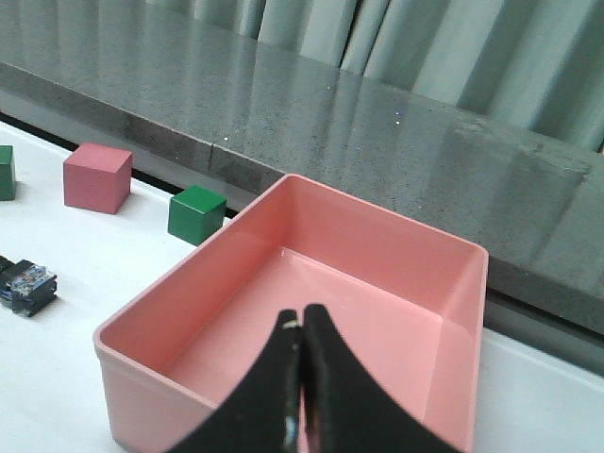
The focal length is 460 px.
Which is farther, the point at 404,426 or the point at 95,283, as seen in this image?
the point at 95,283

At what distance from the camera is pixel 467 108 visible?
3.578 ft

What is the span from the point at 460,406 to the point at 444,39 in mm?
938

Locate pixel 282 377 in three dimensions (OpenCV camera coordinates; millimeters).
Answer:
(-3, 28, 81)

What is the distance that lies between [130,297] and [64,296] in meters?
0.06

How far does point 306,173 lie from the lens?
0.57m

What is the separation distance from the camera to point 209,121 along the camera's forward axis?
2.104 feet

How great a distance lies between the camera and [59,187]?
23.53 inches

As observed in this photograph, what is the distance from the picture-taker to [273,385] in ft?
0.26

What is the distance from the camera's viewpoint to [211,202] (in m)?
0.56

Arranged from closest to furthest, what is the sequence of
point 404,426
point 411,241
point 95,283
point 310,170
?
point 404,426 < point 95,283 < point 411,241 < point 310,170

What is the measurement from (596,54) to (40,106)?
104.9 centimetres

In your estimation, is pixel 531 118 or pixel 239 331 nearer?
pixel 239 331

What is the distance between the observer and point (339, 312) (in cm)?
50.4

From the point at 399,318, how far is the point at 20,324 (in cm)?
37.4

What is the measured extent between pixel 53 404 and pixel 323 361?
1.149 feet

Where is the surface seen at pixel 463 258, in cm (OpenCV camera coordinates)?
(17.8, 4.6, 50.4)

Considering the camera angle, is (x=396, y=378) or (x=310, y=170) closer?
(x=396, y=378)

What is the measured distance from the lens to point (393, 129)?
0.81 metres

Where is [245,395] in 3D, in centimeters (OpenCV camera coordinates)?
(-0.9, 2.9, 7.6)

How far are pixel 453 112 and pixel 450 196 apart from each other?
456mm

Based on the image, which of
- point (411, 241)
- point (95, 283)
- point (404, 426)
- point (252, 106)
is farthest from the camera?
point (252, 106)

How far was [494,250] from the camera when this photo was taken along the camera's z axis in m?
0.52
